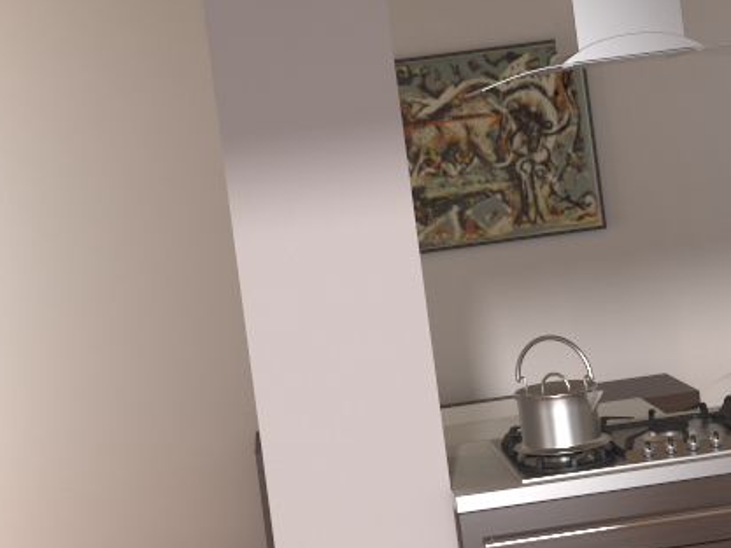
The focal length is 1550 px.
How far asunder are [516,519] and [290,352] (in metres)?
0.61

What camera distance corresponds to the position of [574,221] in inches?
252

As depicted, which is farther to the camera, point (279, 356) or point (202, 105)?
point (202, 105)

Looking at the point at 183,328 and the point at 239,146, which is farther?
the point at 183,328

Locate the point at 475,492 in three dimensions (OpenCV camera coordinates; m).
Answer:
(0.24, 0.47, 3.41)

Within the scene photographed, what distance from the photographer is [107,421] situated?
6353 millimetres

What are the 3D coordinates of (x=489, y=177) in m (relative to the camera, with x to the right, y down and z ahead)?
(0.51, -0.40, 6.37)

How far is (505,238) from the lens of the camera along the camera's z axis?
6.39 metres

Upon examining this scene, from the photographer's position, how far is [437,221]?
637 centimetres

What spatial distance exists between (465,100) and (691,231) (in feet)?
3.58

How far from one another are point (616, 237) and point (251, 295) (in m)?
3.29

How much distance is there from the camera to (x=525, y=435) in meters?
3.54

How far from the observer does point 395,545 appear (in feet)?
11.4

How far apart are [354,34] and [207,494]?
3388 millimetres

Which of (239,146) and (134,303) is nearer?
(239,146)

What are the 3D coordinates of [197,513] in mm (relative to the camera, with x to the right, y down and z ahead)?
(-684, 971, 6403)

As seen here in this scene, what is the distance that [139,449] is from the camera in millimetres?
6373

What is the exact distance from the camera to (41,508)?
6361 millimetres

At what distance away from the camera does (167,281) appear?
6.33 m

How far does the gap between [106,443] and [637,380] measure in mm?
2168

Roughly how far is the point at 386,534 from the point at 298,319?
20.2 inches
